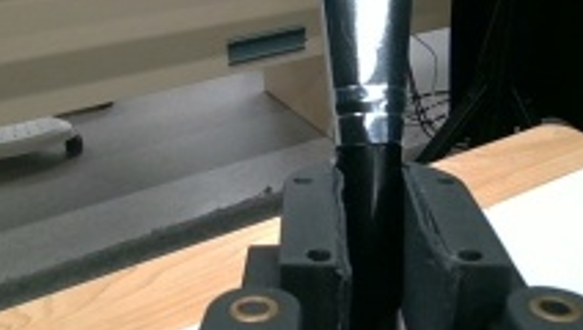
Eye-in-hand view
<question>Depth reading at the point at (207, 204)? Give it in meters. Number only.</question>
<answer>1.6</answer>
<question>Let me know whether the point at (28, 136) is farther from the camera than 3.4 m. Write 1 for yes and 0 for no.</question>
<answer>0</answer>
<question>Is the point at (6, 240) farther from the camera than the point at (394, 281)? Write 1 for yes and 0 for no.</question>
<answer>1</answer>
